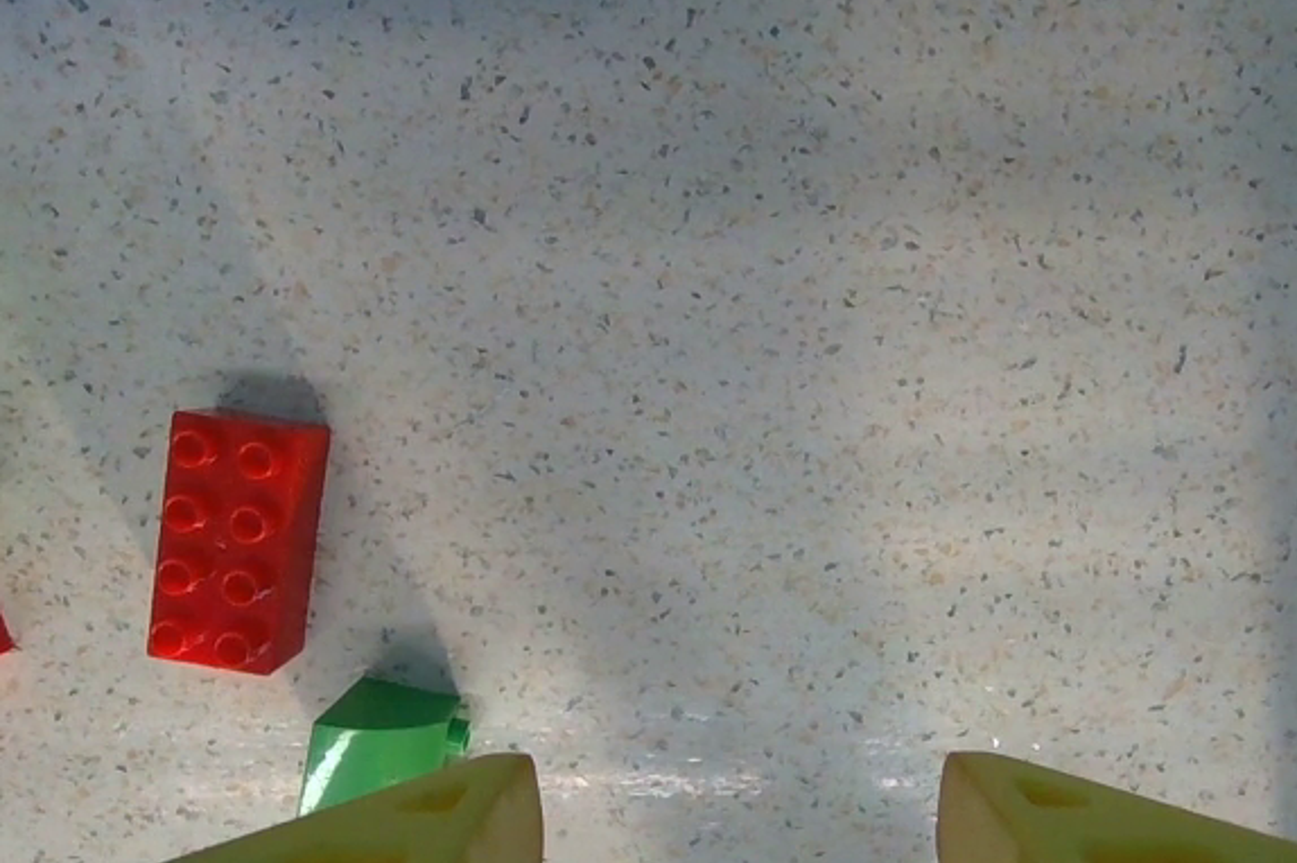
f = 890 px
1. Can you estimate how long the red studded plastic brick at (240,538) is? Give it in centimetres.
6.4 centimetres.
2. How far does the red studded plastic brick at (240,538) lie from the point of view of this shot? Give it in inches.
8.4 inches.
